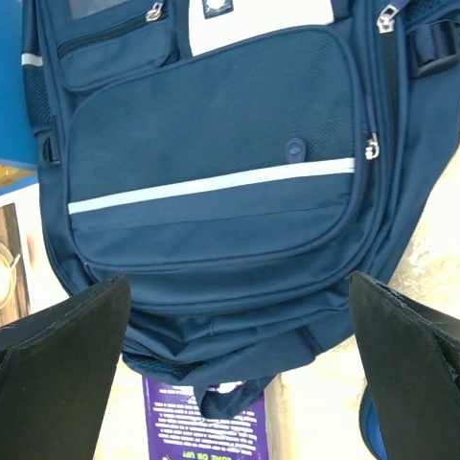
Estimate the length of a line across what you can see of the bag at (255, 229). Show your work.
True size ≈ 28.0 cm
Endpoints: (255, 36), (255, 399)
Size in pixels = 399 − 36 = 363 px
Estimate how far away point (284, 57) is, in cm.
25.6
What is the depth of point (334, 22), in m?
0.255
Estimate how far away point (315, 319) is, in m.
0.254
